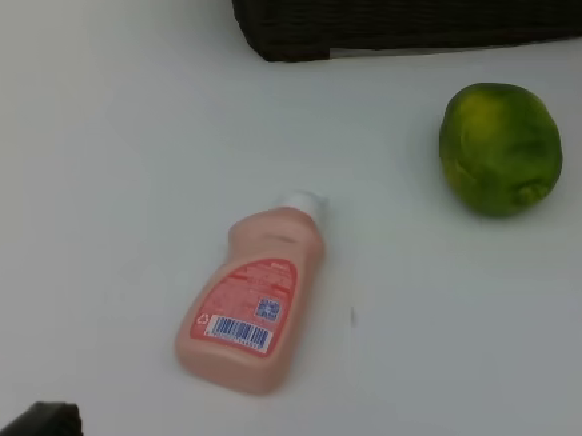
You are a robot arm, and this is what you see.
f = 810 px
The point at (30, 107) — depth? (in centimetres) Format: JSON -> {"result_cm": 50.4}
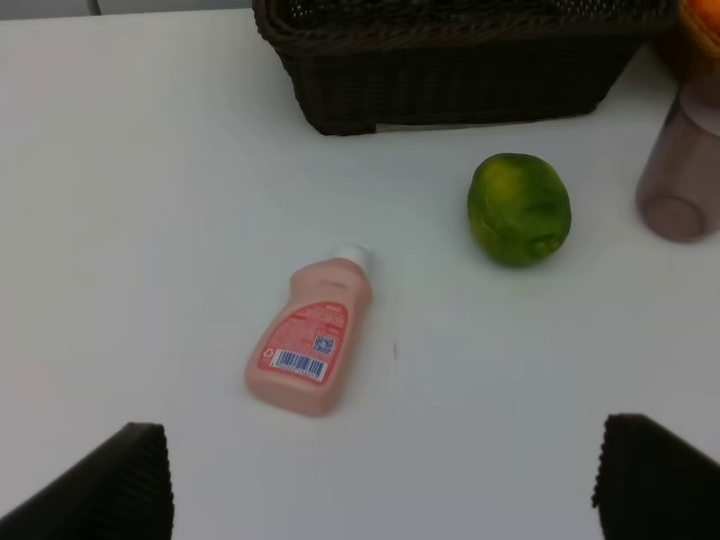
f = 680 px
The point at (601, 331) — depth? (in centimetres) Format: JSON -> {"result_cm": 42.1}
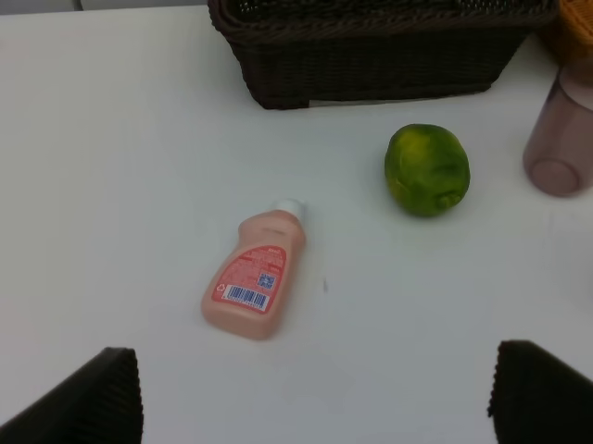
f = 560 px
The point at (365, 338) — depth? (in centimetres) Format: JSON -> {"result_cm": 39.5}
